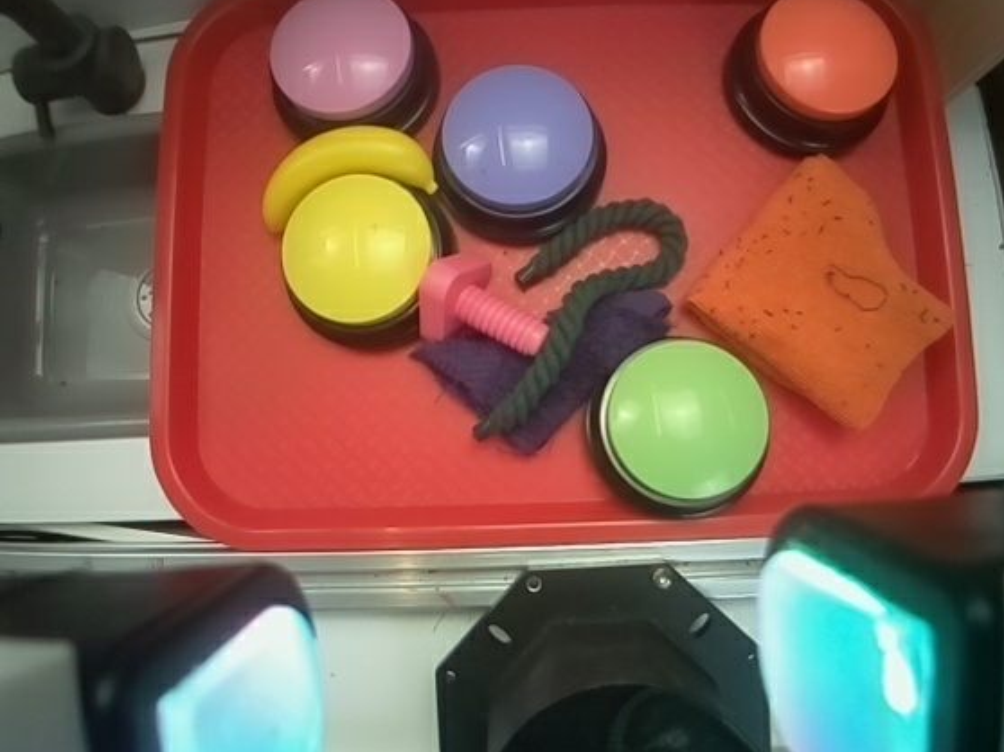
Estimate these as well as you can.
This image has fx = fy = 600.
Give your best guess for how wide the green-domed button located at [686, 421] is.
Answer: 3.1 inches.
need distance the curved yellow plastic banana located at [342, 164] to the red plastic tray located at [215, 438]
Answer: 6.1 inches.
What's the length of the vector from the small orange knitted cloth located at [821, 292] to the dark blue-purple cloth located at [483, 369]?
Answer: 6.6 inches.
